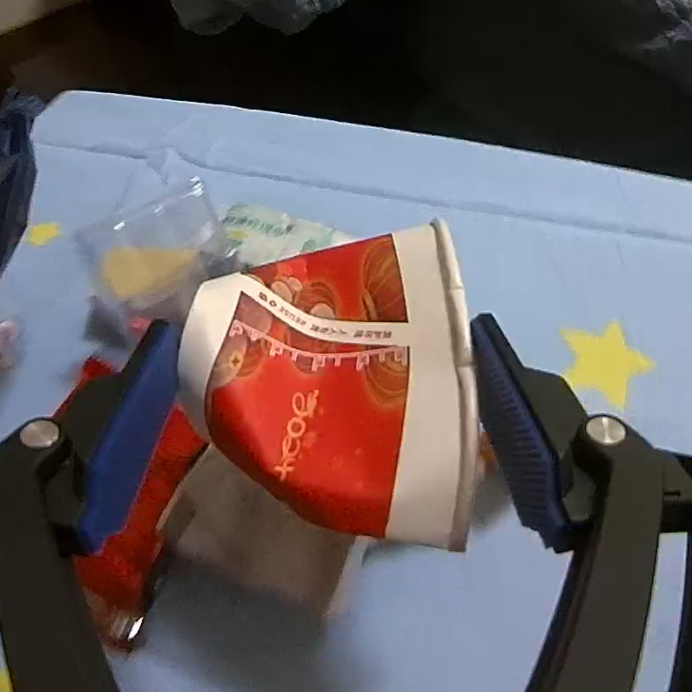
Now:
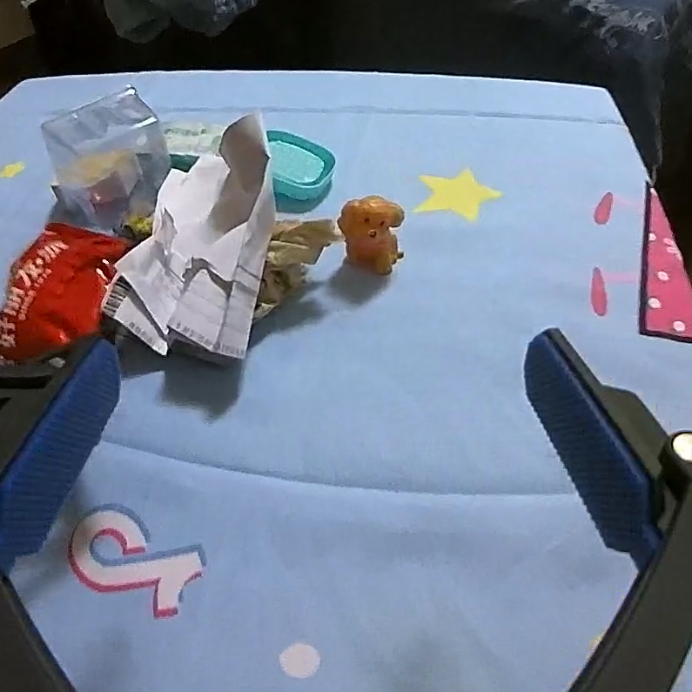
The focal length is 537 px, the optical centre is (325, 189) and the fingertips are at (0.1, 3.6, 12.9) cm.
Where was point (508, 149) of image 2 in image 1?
[659, 289]
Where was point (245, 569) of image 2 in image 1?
out of view
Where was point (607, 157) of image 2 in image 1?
out of view
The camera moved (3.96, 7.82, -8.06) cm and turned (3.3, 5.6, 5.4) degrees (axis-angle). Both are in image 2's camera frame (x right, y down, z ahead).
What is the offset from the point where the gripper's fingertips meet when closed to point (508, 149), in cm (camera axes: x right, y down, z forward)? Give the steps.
Same point in image 1: (659, 289)
Lens distortion: too large to triangulate
Estimated depth ≈ 33.3 cm
Right of the camera ≈ 11.9 cm
Down from the camera ≈ -2.6 cm
Offset = (right, down, depth) − fingertips = (11.9, -2.6, 33.3) − (0.1, 3.6, 12.9) = (11.8, -6.2, 20.4) cm
Between the fingers? no
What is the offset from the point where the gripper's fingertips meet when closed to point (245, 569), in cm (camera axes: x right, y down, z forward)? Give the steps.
Same point in image 1: out of view, so can't triangulate
Estimated depth ≈ 15.3 cm
Right of the camera ≈ -2.8 cm
Down from the camera ≈ 13.4 cm
Offset = (right, down, depth) − fingertips = (-2.8, 13.4, 15.3) − (0.1, 3.6, 12.9) = (-2.9, 9.8, 2.4) cm
Between the fingers? no
